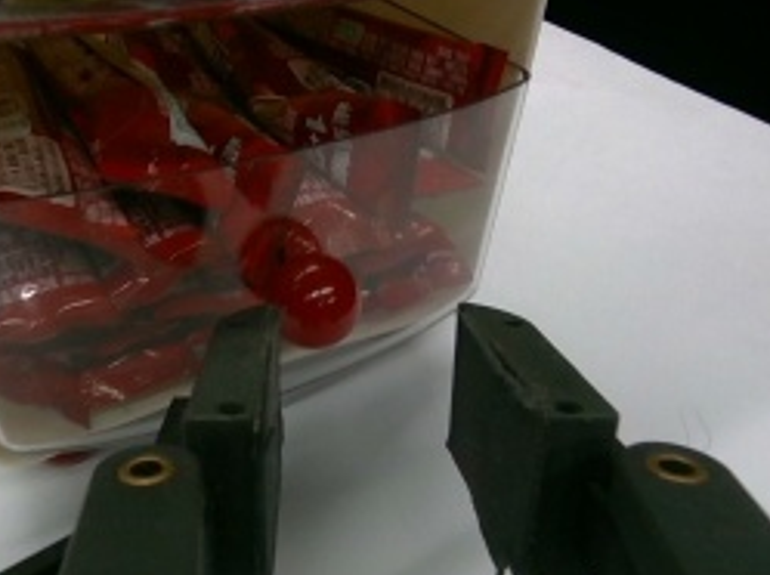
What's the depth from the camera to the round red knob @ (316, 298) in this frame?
Approximately 10.1 cm.
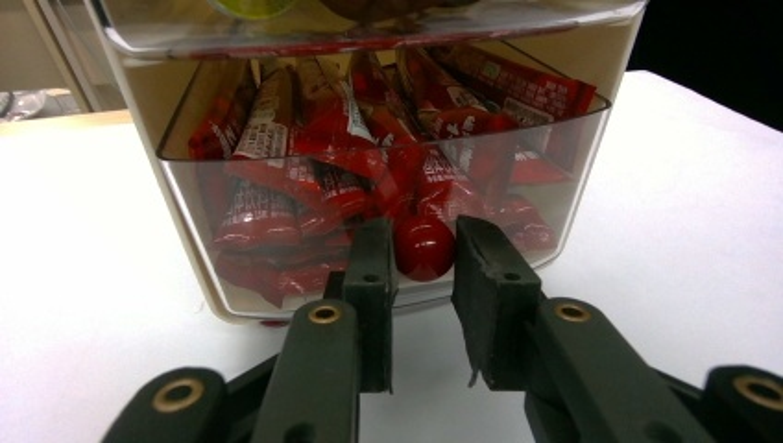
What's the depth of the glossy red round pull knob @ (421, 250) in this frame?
Approximately 8.8 cm.
